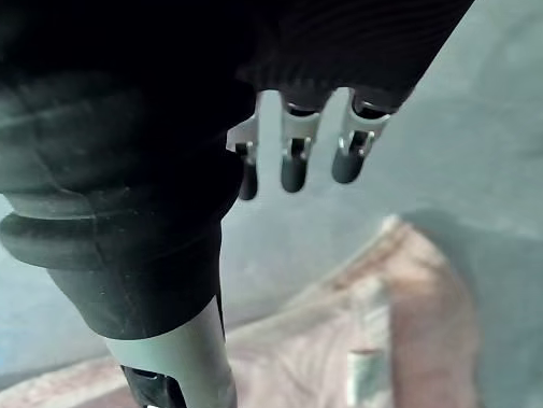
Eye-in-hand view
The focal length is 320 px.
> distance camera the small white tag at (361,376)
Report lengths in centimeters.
27.1 cm.
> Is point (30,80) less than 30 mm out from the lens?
No.
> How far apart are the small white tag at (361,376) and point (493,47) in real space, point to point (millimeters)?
323 mm.
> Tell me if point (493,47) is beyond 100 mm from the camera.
Yes.
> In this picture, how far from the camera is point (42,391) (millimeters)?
216 mm.
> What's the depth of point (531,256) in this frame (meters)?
0.328 m.
